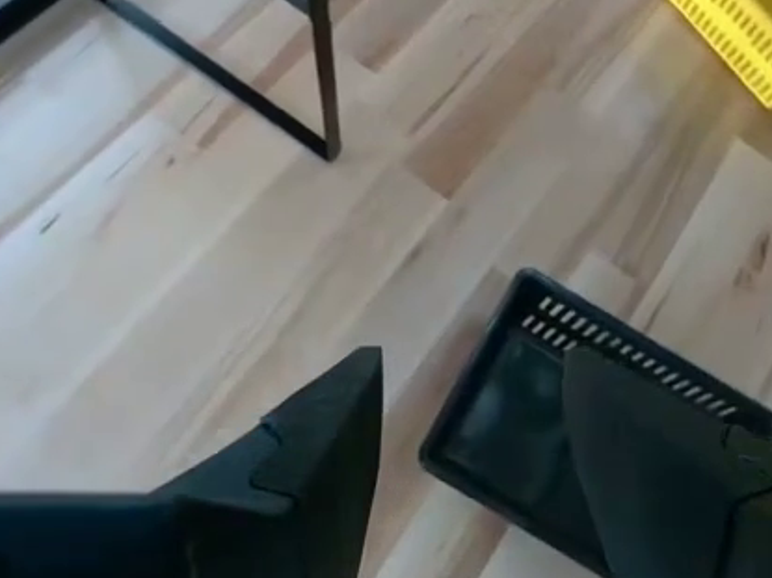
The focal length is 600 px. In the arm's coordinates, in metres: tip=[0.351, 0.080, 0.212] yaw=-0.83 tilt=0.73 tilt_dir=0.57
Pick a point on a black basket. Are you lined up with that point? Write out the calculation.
Black basket: pixel (493, 452)
Where the gripper would land, going straight down: (386, 463)
Error right in the picture ≈ 0.058 m
Error up in the picture ≈ 0.005 m
Picture right, in the arm's axes = (cos(yaw), sin(yaw)) = (cos(-0.83), sin(-0.83)) = (0.675, -0.738)
Picture up, in the arm's axes = (-sin(yaw), cos(yaw)) = (0.738, 0.675)
Move = error right * picture right + error up * picture up = 0.058 * (0.675, -0.738) + 0.005 * (0.738, 0.675) = (0.043, -0.039) m
New position = tip + move = (0.351, 0.080) + (0.043, -0.039) = (0.394, 0.041) m
Distance to move = sqrt(0.043^2 + (-0.039)^2) = 0.058 m
Lined up (within 0.02 m)? 0.058 >= 0.02, so no
